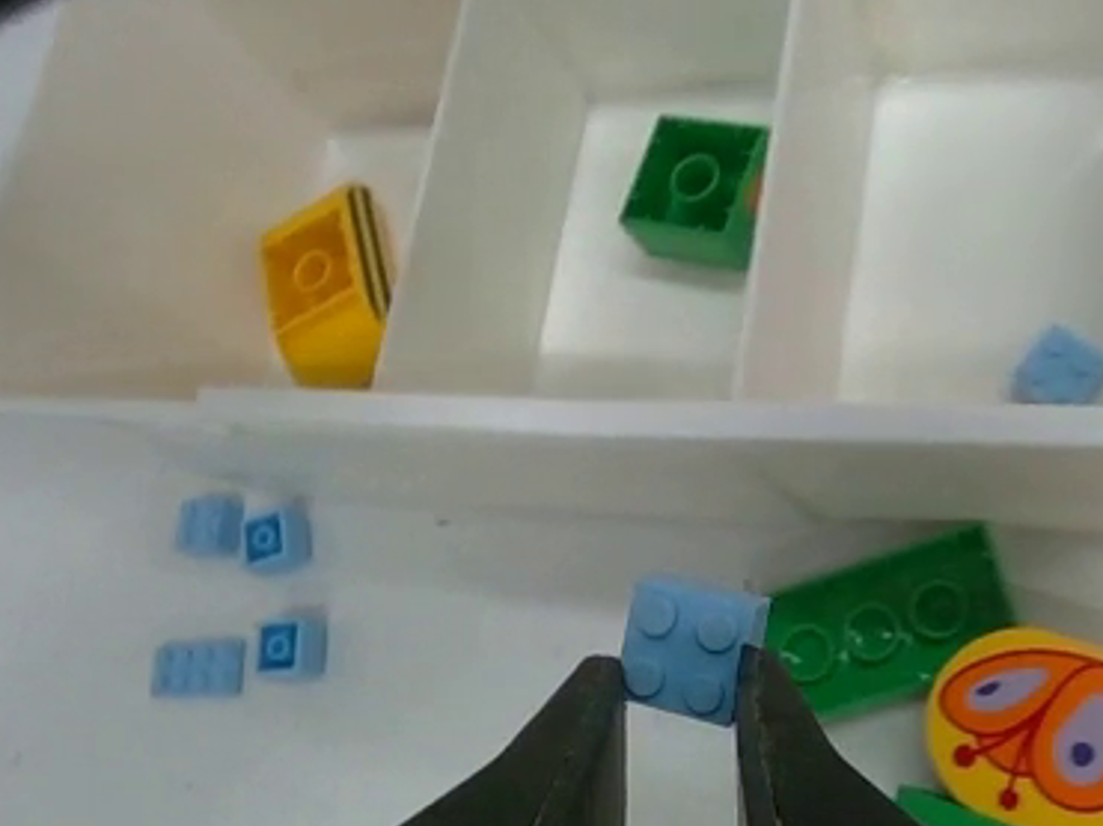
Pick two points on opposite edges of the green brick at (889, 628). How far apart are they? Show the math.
Real span ≈ 3.2 cm
Endpoints: (867, 561), (911, 694)
Span in the image = √((911 - 867)² + (694 - 561)²) = 140 px
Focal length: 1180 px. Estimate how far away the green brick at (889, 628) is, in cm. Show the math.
Depth = focal length × real span / span in the image = 1180 × 3.2 / 140 = 27.0 cm
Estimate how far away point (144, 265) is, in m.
0.321
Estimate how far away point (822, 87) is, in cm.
26.3
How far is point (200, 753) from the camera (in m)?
0.336
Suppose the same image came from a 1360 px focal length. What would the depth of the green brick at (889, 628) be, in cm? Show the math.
Depth = focal length × real span / span in the image = 1360 × 3.2 / 140 = 31.1 cm
